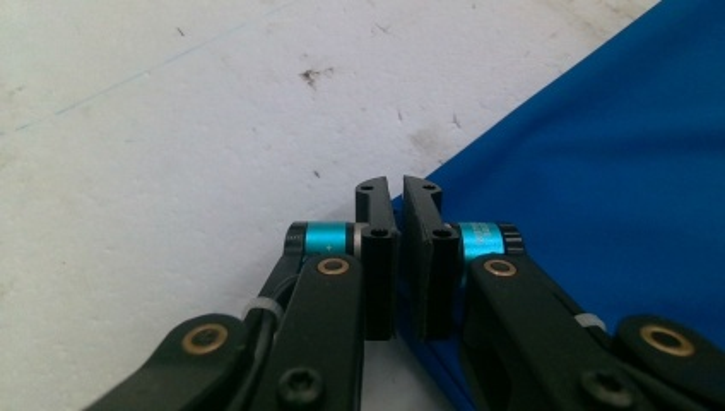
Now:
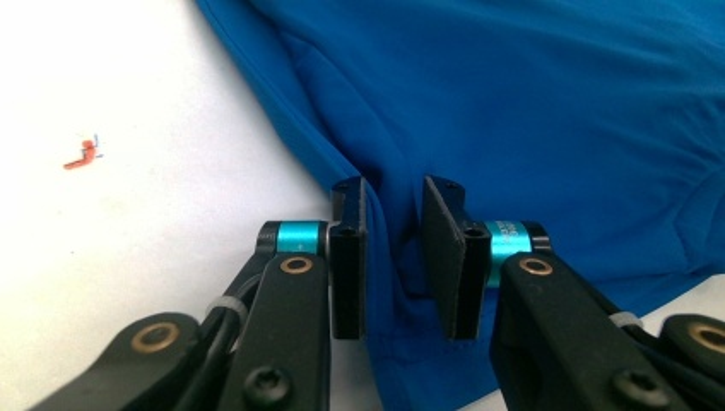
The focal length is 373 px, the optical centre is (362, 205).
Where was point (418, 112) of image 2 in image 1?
[650, 276]
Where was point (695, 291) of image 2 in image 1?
out of view
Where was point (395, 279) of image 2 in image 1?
moved
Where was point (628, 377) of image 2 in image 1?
on the gripper
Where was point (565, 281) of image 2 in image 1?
on the gripper
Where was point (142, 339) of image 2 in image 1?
on the gripper
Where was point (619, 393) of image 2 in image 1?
on the gripper
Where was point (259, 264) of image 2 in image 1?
on the gripper
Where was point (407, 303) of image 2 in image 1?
moved
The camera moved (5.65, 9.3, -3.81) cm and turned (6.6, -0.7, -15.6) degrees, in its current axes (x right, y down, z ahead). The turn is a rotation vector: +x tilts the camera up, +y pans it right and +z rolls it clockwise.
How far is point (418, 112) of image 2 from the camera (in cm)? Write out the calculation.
Match in image 1: (650, 276)
Lens distortion: small
Without the rotation = (650, 276) rotated by (-6.6, 0.7, 15.6) degrees = (632, 403)
Parallax in y = 403 − 112 = 291 px
Pixels from centre = 403 − 205 = 198 px
Depth = (focal length × move down − pixels from centre × move ahead) / parallax = (373 × 9.3 − 198 × (-3.81)) / 291 = (3468.9 − (-754.38)) / 291 = 4223.28 / 291 = 14.5 cm
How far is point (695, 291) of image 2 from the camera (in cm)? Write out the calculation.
Match in image 1: out of view, so can't triangulate
Depth ≈ 14.2 cm
